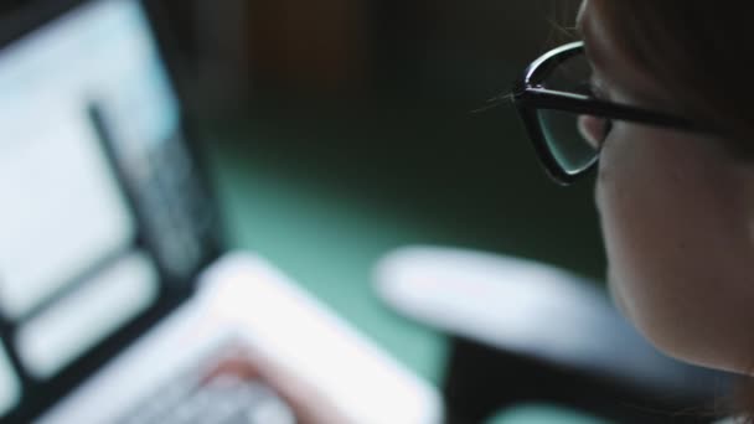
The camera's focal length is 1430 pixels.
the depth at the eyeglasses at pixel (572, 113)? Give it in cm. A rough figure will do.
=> 58 cm
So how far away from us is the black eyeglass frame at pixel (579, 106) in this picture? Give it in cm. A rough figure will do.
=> 57 cm
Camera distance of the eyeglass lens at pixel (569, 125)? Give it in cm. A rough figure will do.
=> 67 cm
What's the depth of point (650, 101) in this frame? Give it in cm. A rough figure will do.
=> 55 cm
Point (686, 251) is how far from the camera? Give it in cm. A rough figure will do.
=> 59 cm
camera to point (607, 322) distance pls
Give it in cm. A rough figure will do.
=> 86 cm
